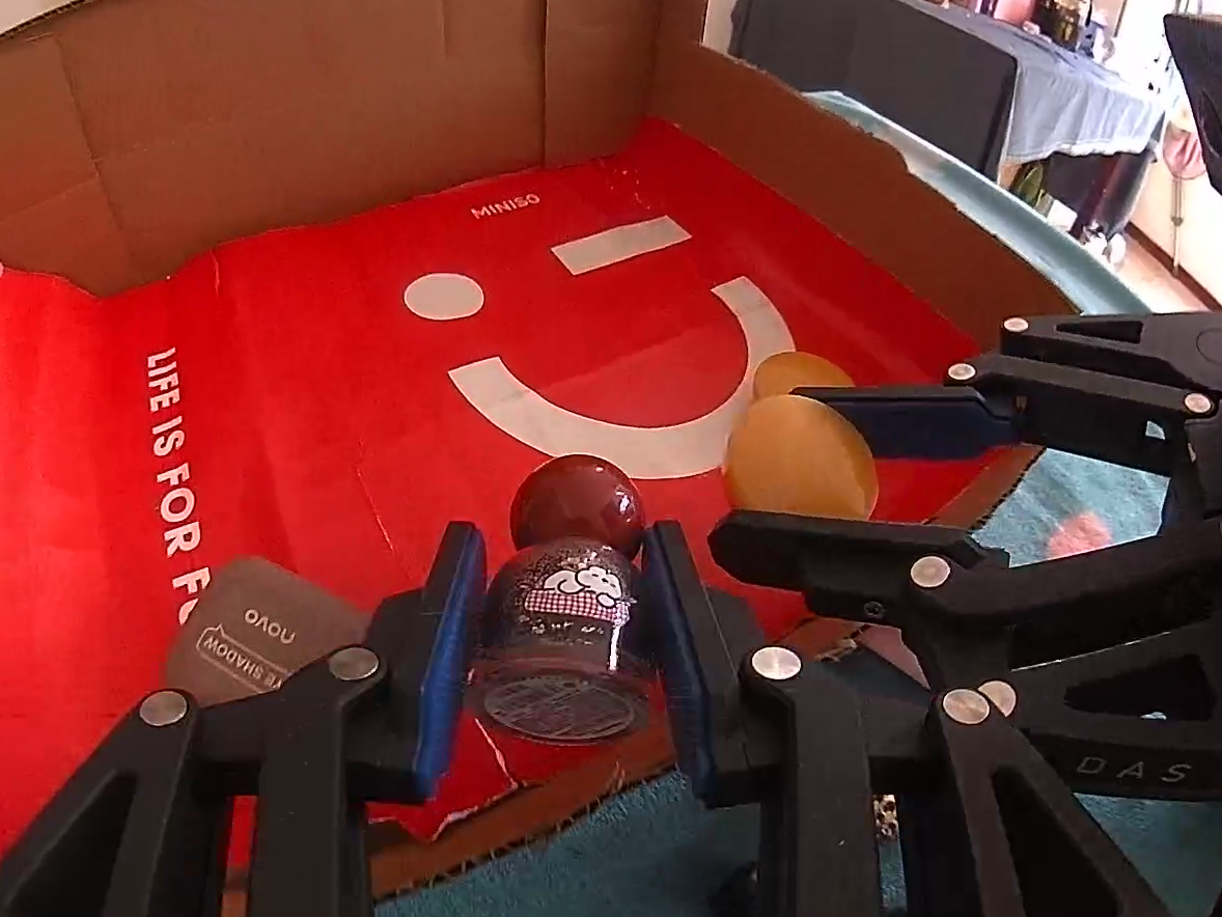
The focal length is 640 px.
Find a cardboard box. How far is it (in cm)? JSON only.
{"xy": [159, 120], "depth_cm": 21.1}
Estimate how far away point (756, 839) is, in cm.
12.2
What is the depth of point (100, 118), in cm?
19.4
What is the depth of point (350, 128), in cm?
26.2
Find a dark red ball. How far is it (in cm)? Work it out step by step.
Position in the image: (574, 495)
Opposite edges: (515, 498), (643, 510)
Size in the image = sqrt((643 - 515)^2 + (510 - 498)^2) = 129 px
True size: about 2.4 cm
Depth = focal length * true size / size in the image = 640 * 2.4 / 129 = 11.9 cm
